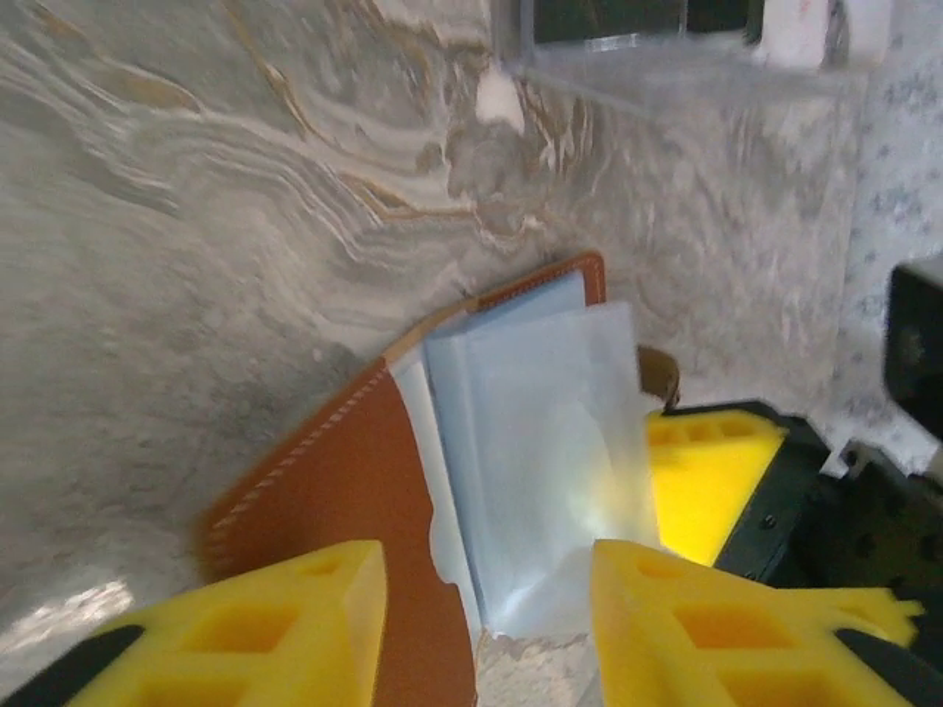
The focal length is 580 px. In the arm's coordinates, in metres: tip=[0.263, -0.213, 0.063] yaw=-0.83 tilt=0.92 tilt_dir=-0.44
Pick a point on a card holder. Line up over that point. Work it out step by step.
Card holder: at (351, 477)
Spot straight below the gripper: (334, 507)
Error right in the image ≈ 0.006 m
Error up in the image ≈ 0.004 m
Image right, in the arm's axes = (cos(yaw), sin(yaw)) = (cos(-0.83), sin(-0.83)) = (0.675, -0.738)
Image up, in the arm's axes = (-sin(yaw), cos(yaw)) = (0.738, 0.675)
Move = error right * image right + error up * image up = 0.006 * (0.675, -0.738) + 0.004 * (0.738, 0.675) = (0.007, -0.002) m
Target = tip + move = (0.263, -0.213) + (0.007, -0.002) = (0.270, -0.215) m
Distance to move = sqrt(0.007^2 + (-0.002)^2) = 0.007 m
Lined up before the move (within 0.02 m)? 0.007 < 0.02, so yes
